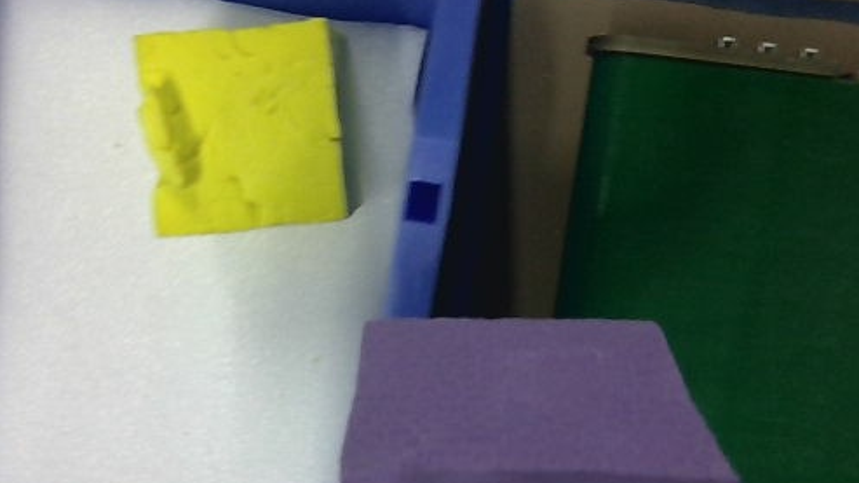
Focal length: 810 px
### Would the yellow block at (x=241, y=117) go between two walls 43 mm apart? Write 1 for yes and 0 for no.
0

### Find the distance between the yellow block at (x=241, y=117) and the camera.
That's 24.2 cm.

